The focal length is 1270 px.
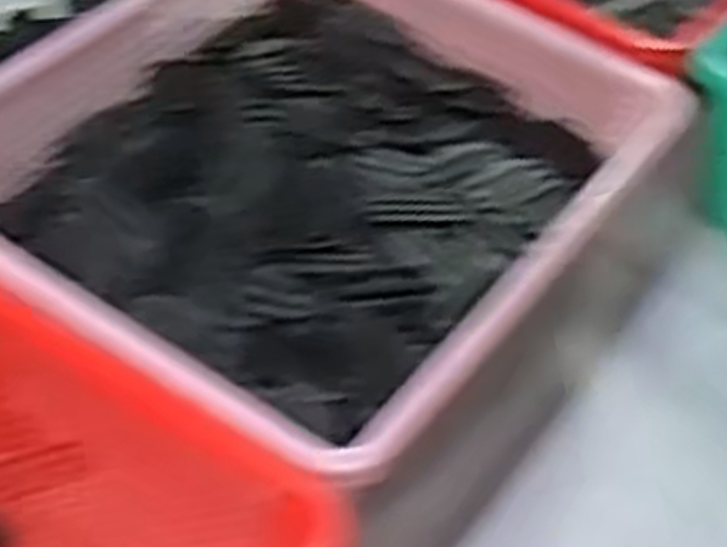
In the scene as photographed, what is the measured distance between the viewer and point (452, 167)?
76.9cm

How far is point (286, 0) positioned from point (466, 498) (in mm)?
371

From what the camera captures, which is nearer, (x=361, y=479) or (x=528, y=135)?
(x=361, y=479)

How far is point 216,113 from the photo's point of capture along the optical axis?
0.774m

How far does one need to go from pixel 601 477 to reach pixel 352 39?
331 millimetres

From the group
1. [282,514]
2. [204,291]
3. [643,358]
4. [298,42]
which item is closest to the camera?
[282,514]

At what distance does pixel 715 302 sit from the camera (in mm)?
787

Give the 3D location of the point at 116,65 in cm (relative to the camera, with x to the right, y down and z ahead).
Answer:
(-15.2, -12.8, 78.0)

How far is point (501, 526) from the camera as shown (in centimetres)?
68.1

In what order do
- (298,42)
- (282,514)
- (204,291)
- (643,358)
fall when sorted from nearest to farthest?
(282,514)
(204,291)
(643,358)
(298,42)

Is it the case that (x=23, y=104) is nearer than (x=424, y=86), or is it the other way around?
(x=23, y=104)

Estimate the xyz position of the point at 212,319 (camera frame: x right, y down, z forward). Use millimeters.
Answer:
(-79, 24, 663)

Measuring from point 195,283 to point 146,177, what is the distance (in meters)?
0.083

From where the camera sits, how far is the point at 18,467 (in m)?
0.632

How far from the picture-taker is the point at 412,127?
2.579ft

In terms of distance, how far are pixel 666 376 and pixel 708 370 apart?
26 millimetres

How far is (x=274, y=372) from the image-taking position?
2.119 feet

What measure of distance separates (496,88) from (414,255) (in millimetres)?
160

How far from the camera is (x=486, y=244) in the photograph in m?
0.737

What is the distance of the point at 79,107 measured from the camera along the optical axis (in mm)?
742

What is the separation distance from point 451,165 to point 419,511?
0.710 feet

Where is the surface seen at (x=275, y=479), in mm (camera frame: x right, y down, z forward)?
(-37, 87, 531)

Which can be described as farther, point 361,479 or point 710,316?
point 710,316
